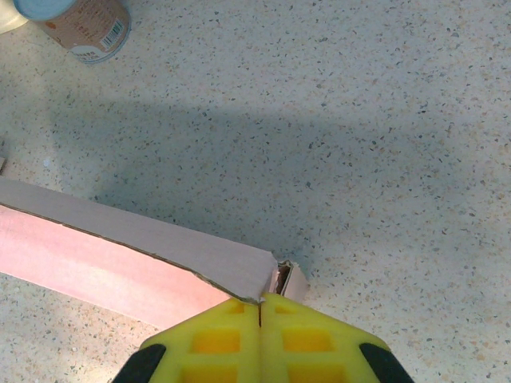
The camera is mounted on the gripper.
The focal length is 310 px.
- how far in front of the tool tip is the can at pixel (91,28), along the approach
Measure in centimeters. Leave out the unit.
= 25.0
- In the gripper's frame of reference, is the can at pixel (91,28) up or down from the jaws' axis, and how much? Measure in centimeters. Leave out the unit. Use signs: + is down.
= -8.4
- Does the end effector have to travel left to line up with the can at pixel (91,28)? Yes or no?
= yes
